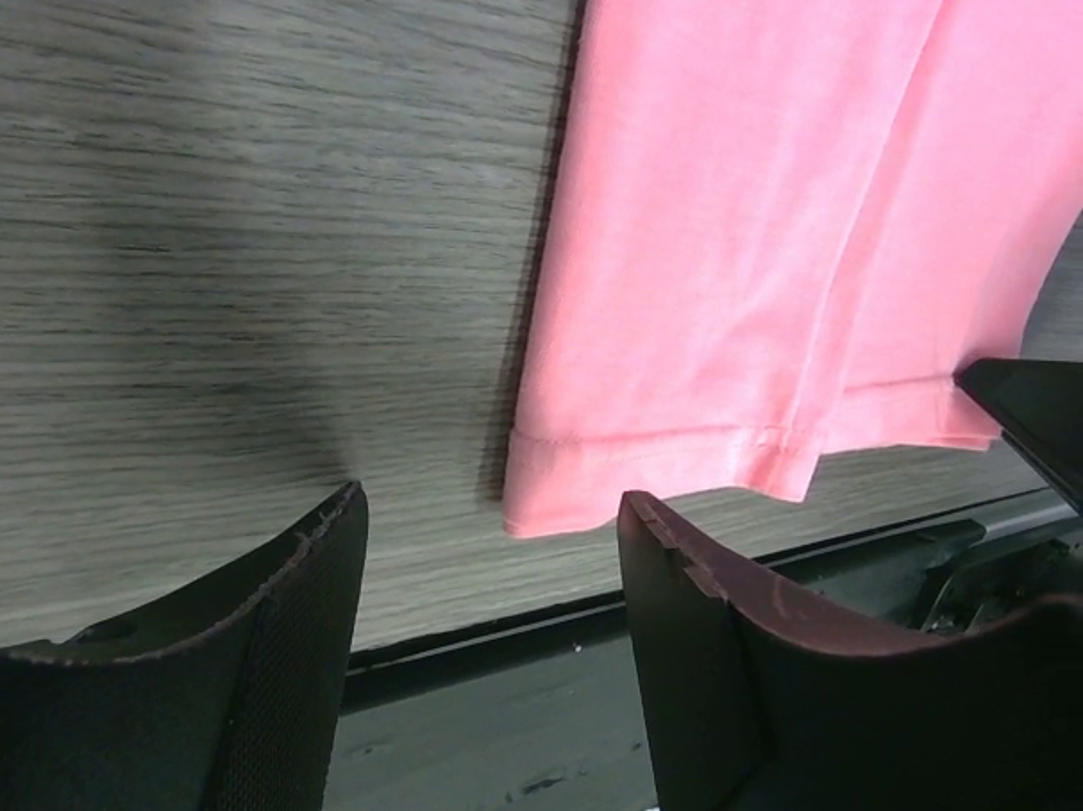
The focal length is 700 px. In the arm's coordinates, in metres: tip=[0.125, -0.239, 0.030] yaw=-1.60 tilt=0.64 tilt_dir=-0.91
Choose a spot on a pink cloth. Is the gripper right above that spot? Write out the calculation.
Pink cloth: at (819, 199)
Going straight down, the gripper lands at: (454, 464)
Offset right in the picture ≈ 0.108 m
Offset up in the picture ≈ 0.052 m
Picture right, in the arm's axes = (cos(yaw), sin(yaw)) = (cos(-1.60), sin(-1.60)) = (-0.029, -1.000)
Picture up, in the arm's axes = (-sin(yaw), cos(yaw)) = (1.000, -0.029)
Move = offset right * picture right + offset up * picture up = 0.108 * (-0.029, -1.000) + 0.052 * (1.000, -0.029) = (0.049, -0.110) m
Target = tip + move = (0.125, -0.239) + (0.049, -0.110) = (0.174, -0.349) m
Distance to move = sqrt(0.049^2 + (-0.110)^2) = 0.120 m
Lined up (within 0.02 m)? 0.120 >= 0.02, so no
